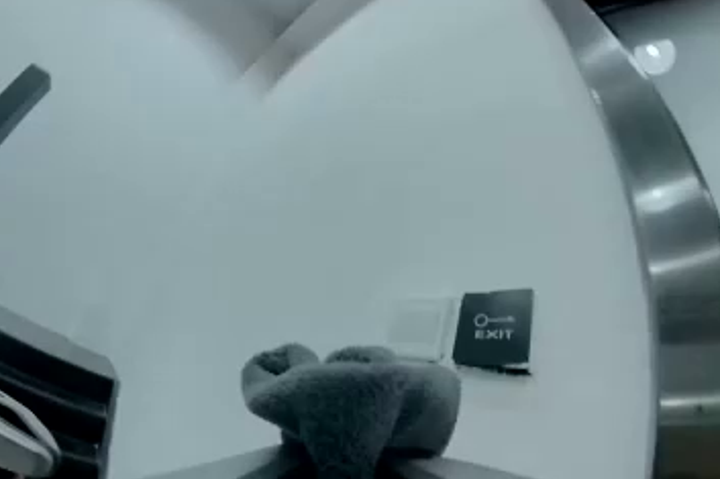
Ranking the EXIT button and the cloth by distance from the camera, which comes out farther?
the EXIT button
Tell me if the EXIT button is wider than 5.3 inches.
no
